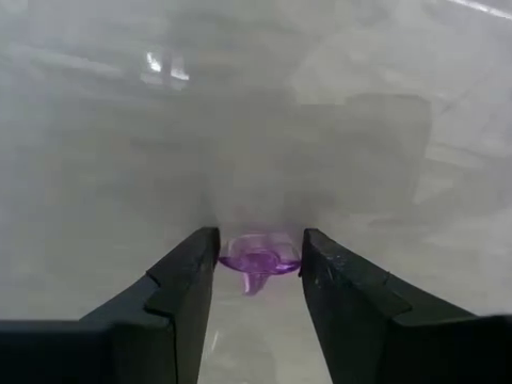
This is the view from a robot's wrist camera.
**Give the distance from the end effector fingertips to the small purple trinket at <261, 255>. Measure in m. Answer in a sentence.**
The gap between the jaw tips and the small purple trinket at <261, 255> is about 0.003 m.

